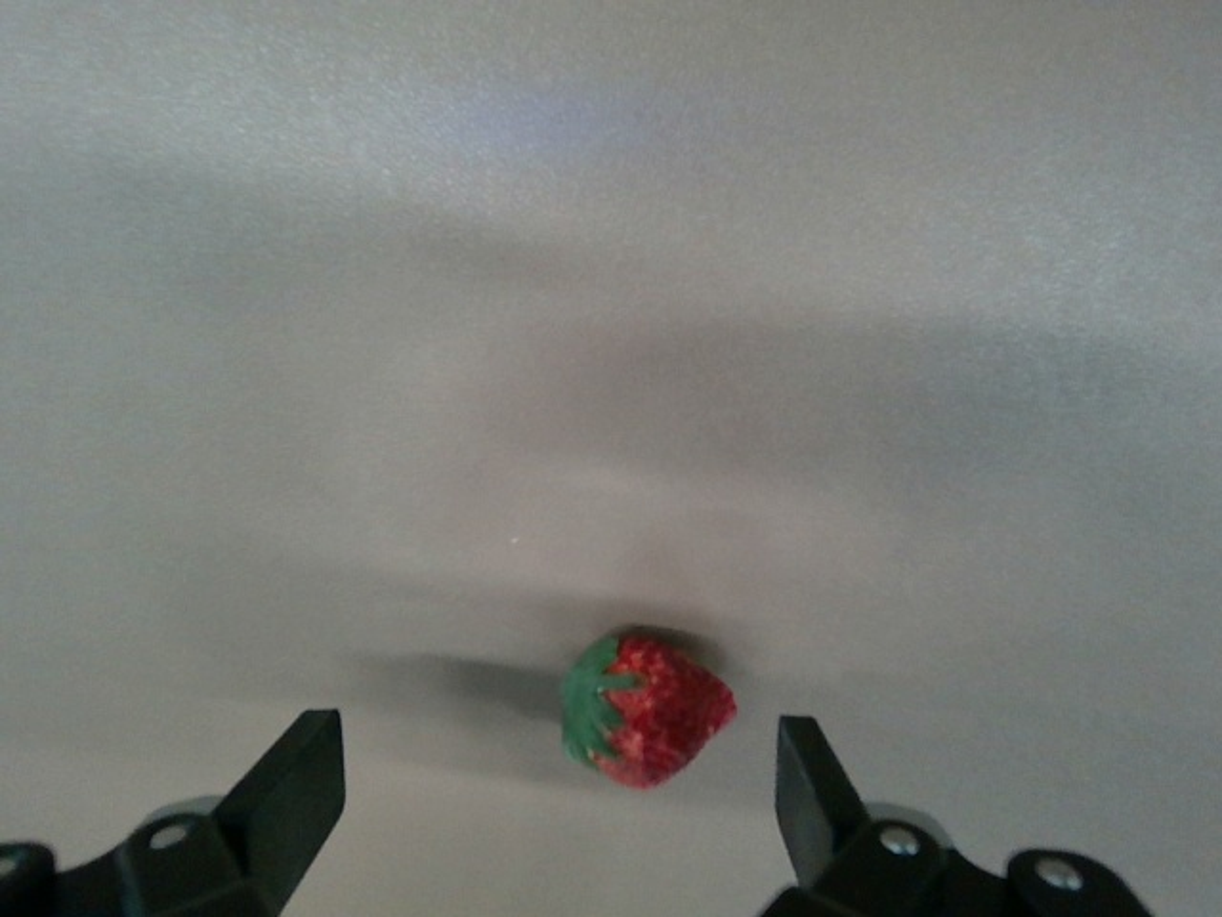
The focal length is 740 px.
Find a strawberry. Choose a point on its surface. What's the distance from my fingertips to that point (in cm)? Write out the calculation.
Where the fingertips would meet: pixel (567, 730), depth ≈ 16.4 cm
Strawberry: pixel (642, 707), depth ≈ 14.8 cm
Forward = object depth - fingertip depth = 14.8 - 16.4 = -1.6 cm
Right of the fingertips ≈ 1.6 cm
Down from the fingertips ≈ -1.0 cm
Total distance = sqrt(forward^2 + right^2 + down^2) = sqrt((-1.6)^2 + 1.6^2 + (-1.0)^2) = 2.5 cm
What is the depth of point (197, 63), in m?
0.140
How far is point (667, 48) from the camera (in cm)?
13.6
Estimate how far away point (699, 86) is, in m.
0.138
